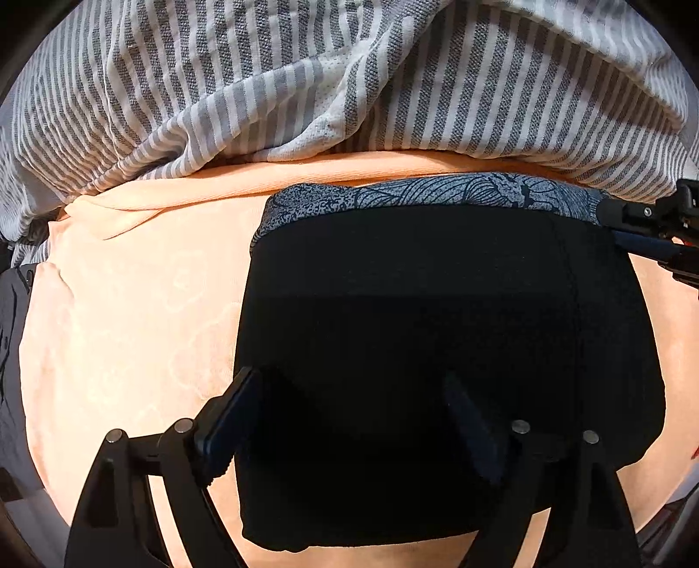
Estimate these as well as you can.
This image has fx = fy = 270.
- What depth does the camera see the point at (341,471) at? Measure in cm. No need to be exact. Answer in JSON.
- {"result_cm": 11}
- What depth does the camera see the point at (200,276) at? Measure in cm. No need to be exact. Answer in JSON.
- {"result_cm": 21}
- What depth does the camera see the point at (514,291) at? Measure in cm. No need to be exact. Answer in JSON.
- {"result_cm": 12}
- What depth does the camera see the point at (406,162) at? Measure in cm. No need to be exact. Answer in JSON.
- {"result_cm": 22}
